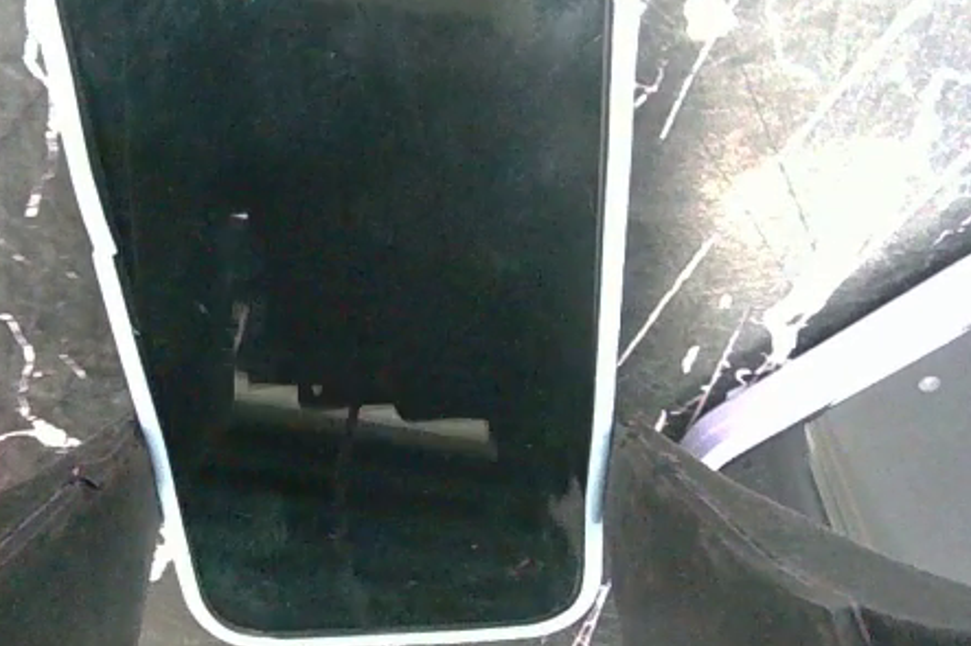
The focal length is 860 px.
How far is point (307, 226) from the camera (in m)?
0.124
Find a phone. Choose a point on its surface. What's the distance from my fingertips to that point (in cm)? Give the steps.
Where the fingertips would meet: pixel (385, 436), depth ≈ 14.9 cm
Phone: pixel (345, 27), depth ≈ 11.2 cm
Forward = object depth - fingertip depth = 11.2 - 14.9 = -3.7 cm
Right of the fingertips ≈ -0.5 cm
Down from the fingertips ≈ -5.8 cm
Total distance = sqrt(forward^2 + right^2 + down^2) = sqrt((-3.7)^2 + (-0.5)^2 + (-5.8)^2) = 6.9 cm
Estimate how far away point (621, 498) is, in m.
0.133
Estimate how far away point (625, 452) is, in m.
0.130
